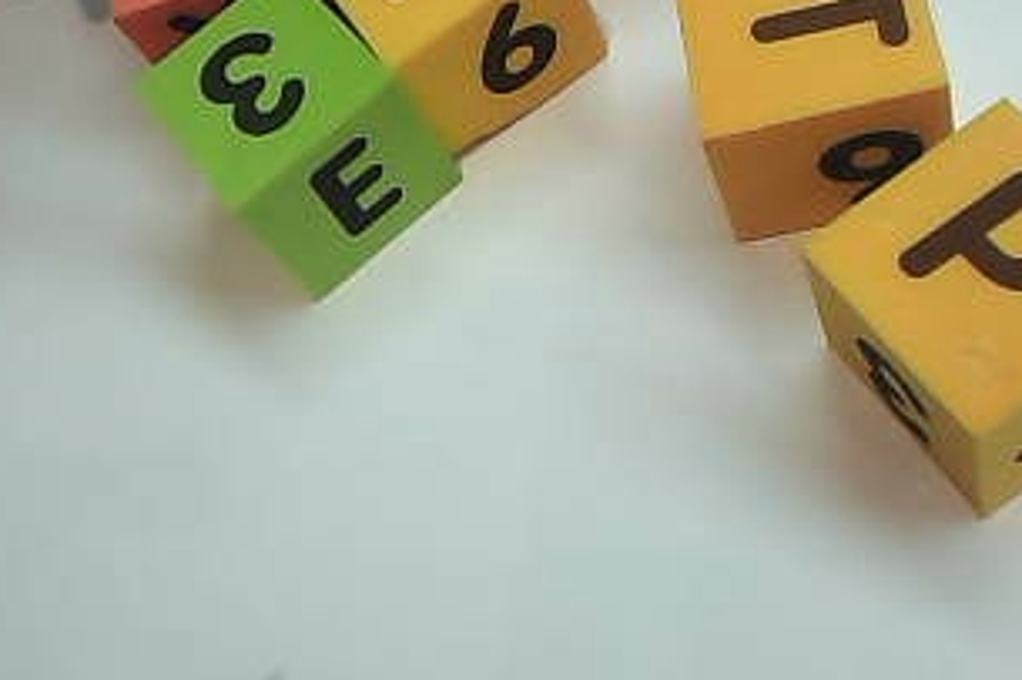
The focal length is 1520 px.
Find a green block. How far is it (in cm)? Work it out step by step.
Pixel: (306, 132)
Edge pixels: (214, 20), (391, 238)
Size in pixels = √((391 - 214)² + (238 - 20)²) = 281 px
Real size ≈ 7.0 cm
Depth = focal length · real size / size in pixels = 1520 · 7.0 / 281 = 37.9 cm
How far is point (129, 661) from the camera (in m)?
0.358
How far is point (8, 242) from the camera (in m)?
0.429
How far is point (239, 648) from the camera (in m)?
0.350
